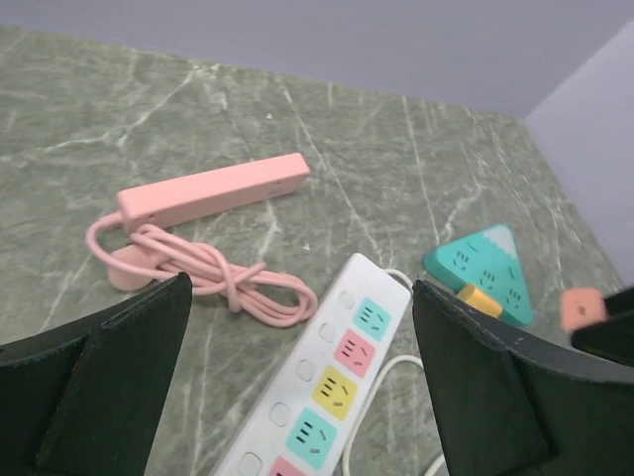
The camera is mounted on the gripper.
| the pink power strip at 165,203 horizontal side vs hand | Left. |
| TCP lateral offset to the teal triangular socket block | Right: 21.4 centimeters. |
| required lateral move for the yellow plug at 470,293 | Right. |
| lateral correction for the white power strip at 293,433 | Left. |
